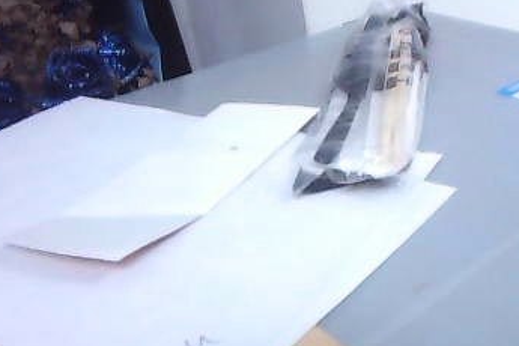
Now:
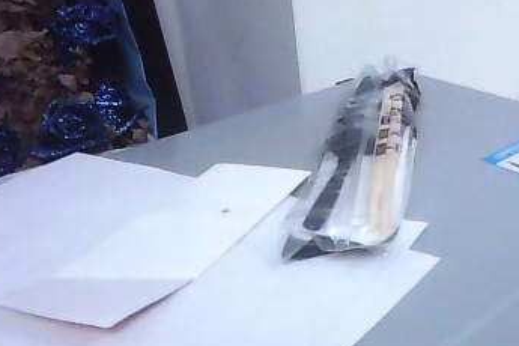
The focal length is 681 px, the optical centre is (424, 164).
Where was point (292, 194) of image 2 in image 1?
[301, 131]
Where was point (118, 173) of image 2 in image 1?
[123, 115]
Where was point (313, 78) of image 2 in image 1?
[319, 19]
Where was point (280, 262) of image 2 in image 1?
[291, 196]
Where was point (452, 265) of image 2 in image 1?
[467, 195]
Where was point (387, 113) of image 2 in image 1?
[396, 47]
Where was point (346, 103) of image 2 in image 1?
[354, 39]
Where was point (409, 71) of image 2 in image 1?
[418, 6]
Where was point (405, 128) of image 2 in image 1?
[416, 62]
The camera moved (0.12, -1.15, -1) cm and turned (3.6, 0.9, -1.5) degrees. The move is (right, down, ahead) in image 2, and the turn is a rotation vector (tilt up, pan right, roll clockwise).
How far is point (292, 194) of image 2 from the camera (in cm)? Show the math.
Match in image 1: (301, 131)
Lens distortion: small
Without the rotation = (301, 131) rotated by (-3.6, -0.9, 1.5) degrees = (290, 170)
Disparity in y = 170 - 194 = -24 px
Pixels from centre = 170 - 164 = 6 px
Depth = (focal length * move down - pixels from centre * move ahead) / disparity = (681 * (-1.15) - 6 * (-1)) / (-24) = (-783.15 - (-6)) / (-24) = -777.15 / (-24) = 32.4 cm
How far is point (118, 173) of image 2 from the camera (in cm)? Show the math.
Match in image 1: (123, 115)
Lens distortion: small
Without the rotation = (123, 115) rotated by (-3.6, -0.9, 1.5) degrees = (112, 150)
Disparity in y = 150 - 173 = -23 px
Pixels from centre = 150 - 164 = -14 px
Depth = (focal length * move down - pixels from centre * move ahead) / disparity = (681 * (-1.15) - (-14) * (-1)) / (-23) = (-783.15 - 14) / (-23) = -797.15 / (-23) = 34.7 cm
